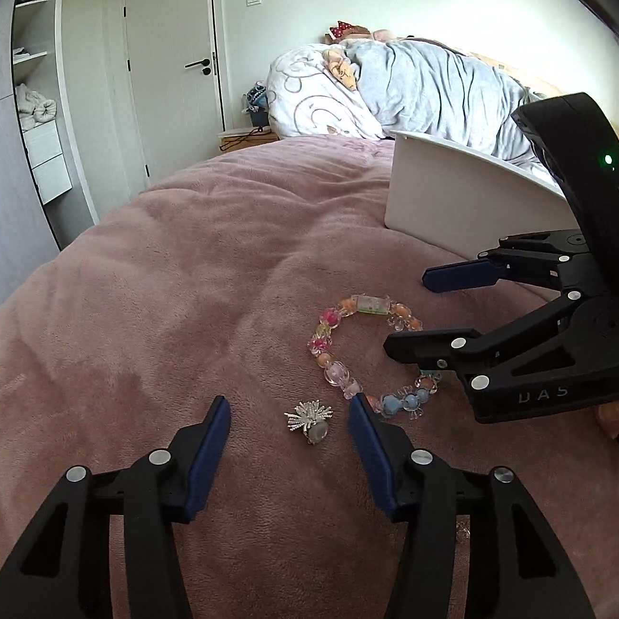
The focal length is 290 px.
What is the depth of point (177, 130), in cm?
158.5
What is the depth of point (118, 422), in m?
0.119
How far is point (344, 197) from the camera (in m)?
0.300
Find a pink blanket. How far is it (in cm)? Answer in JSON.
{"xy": [200, 289], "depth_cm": 18.2}
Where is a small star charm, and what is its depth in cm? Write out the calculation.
Location: (308, 415)
Endpoints: (294, 408), (327, 430)
Apparent size = sqrt((327 - 294)^2 + (430 - 408)^2) = 40 px
Real size: about 1.8 cm
Distance = focal length * real size / apparent size = 290 * 1.8 / 40 = 13.1 cm
